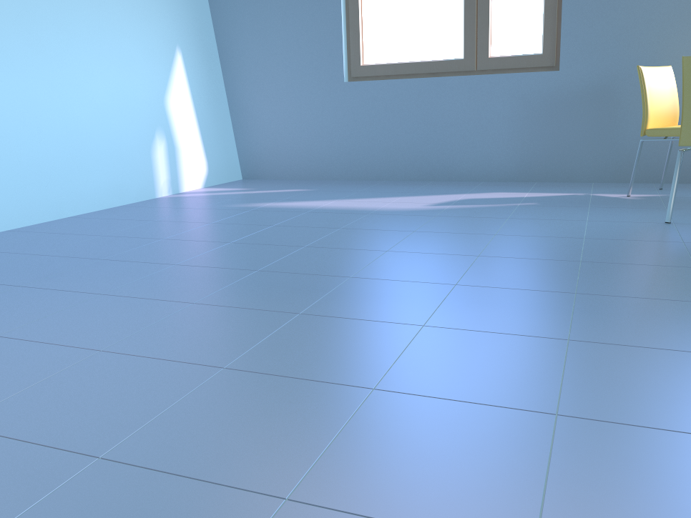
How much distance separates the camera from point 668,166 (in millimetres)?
3934

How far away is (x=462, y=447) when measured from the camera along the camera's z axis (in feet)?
3.48

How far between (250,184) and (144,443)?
3727 millimetres

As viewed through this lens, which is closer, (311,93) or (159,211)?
(159,211)

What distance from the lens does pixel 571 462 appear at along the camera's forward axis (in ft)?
3.30

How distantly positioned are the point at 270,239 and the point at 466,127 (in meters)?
2.12

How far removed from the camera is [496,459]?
1024 mm

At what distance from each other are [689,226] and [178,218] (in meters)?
2.45

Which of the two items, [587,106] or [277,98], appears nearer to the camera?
[587,106]

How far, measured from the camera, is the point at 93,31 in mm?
3708

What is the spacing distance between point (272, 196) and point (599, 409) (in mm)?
3128

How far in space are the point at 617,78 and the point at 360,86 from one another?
1698 millimetres

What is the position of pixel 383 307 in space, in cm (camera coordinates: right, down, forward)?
(11, 14, 179)

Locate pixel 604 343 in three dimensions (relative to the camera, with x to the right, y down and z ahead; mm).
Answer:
(601, 196, 1480)

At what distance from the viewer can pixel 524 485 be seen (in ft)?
3.13

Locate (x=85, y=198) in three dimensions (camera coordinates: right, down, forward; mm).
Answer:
(-1504, -352, 3658)

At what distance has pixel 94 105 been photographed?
367 centimetres

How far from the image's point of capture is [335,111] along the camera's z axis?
183 inches

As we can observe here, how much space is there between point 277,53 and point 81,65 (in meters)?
1.55

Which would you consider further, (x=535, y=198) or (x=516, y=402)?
(x=535, y=198)

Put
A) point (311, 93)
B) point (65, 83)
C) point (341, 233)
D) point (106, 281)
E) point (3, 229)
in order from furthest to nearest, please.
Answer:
point (311, 93), point (65, 83), point (3, 229), point (341, 233), point (106, 281)

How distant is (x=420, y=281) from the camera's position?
2.04 meters

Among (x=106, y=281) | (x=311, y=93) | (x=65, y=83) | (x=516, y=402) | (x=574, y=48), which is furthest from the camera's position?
(x=311, y=93)
